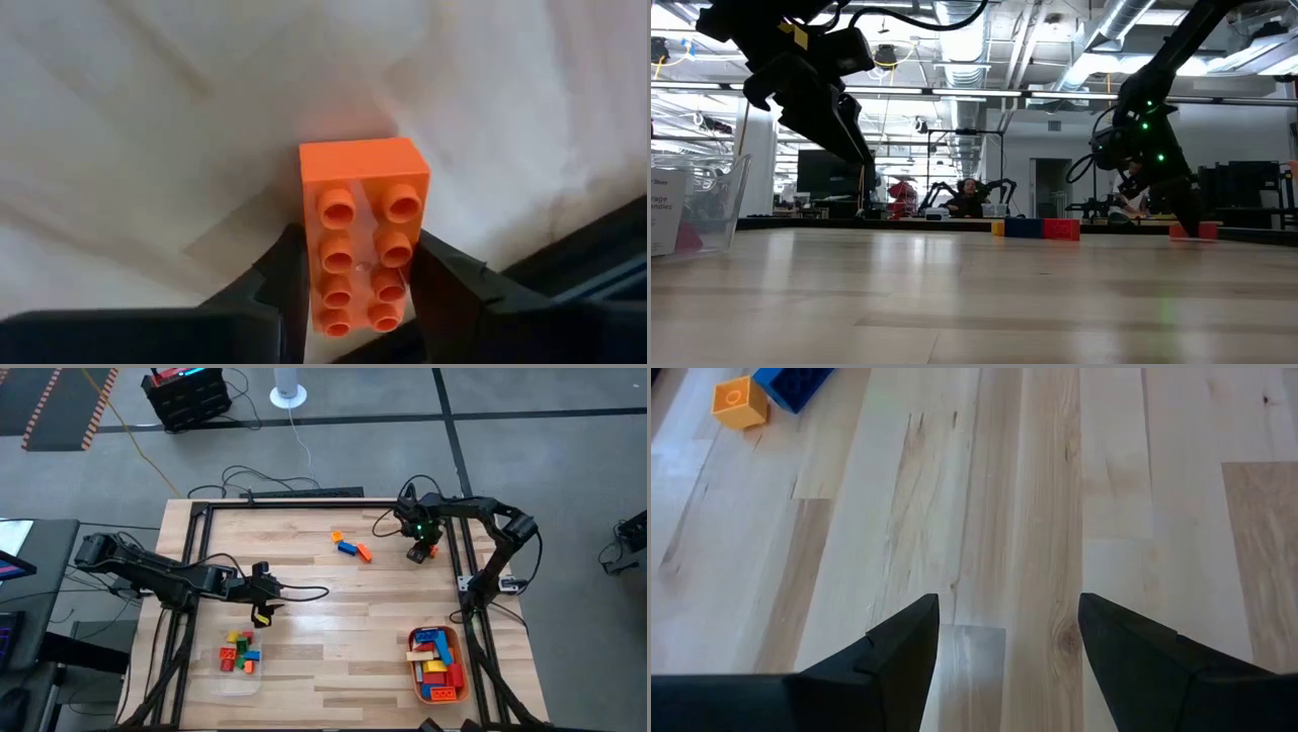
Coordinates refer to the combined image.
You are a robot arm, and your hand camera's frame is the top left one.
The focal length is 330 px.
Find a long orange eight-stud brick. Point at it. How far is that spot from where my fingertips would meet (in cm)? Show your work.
Where the fingertips would meet: at (360, 239), depth ≈ 10.9 cm
Long orange eight-stud brick: at (362, 228), depth ≈ 9.0 cm
Forward = object depth - fingertip depth = 9.0 - 10.9 = -1.9 cm
Right of the fingertips ≈ -0.1 cm
Down from the fingertips ≈ -0.6 cm
Total distance = √(forward² + right² + down²) = √((-1.9)² + (-0.1)² + (-0.6)²) = 2.0 cm
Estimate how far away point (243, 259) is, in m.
0.121
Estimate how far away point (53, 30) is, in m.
0.071
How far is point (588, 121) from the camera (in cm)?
11.1
